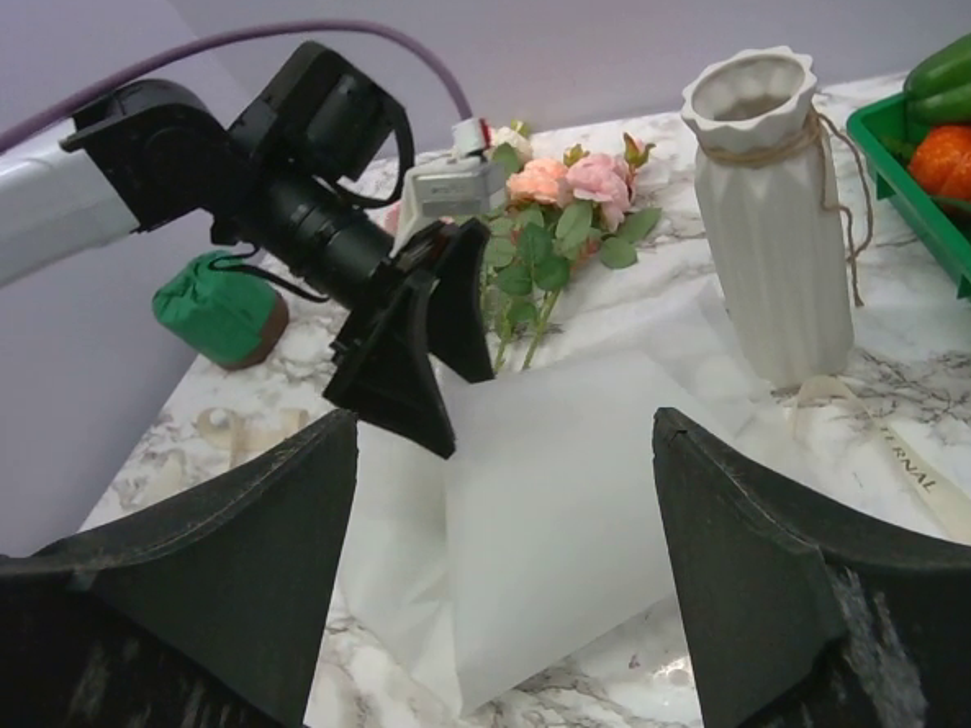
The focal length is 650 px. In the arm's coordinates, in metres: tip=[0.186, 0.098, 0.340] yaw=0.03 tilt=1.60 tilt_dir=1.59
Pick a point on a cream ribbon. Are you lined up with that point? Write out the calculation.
Cream ribbon: pixel (947, 503)
Spot straight below the gripper: (747, 713)
Offset right in the picture ≈ 0.147 m
Offset up in the picture ≈ 0.102 m
Picture right, in the arm's axes = (cos(yaw), sin(yaw)) = (cos(0.03), sin(0.03)) = (1.000, 0.030)
Picture up, in the arm's axes = (-sin(yaw), cos(yaw)) = (-0.030, 1.000)
Move = offset right · picture right + offset up · picture up = 0.147 · (1.000, 0.030) + 0.102 · (-0.030, 1.000) = (0.144, 0.106) m
Target = tip + move = (0.186, 0.098) + (0.144, 0.106) = (0.330, 0.204) m
Distance to move = √(0.144² + 0.106²) = 0.179 m
Lined up (within 0.02 m)? 0.179 ≥ 0.02, so no
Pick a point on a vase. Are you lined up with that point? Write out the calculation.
Vase: pixel (765, 180)
Spot straight below the gripper: (747, 713)
Offset right in the picture ≈ 0.092 m
Offset up in the picture ≈ 0.207 m
Picture right, in the arm's axes = (cos(yaw), sin(yaw)) = (cos(0.03), sin(0.03)) = (1.000, 0.030)
Picture up, in the arm's axes = (-sin(yaw), cos(yaw)) = (-0.030, 1.000)
Move = offset right · picture right + offset up · picture up = 0.092 · (1.000, 0.030) + 0.207 · (-0.030, 1.000) = (0.086, 0.210) m
Target = tip + move = (0.186, 0.098) + (0.086, 0.210) = (0.272, 0.308) m
Distance to move = √(0.086² + 0.210²) = 0.227 m
Lined up (within 0.02 m)? 0.227 ≥ 0.02, so no
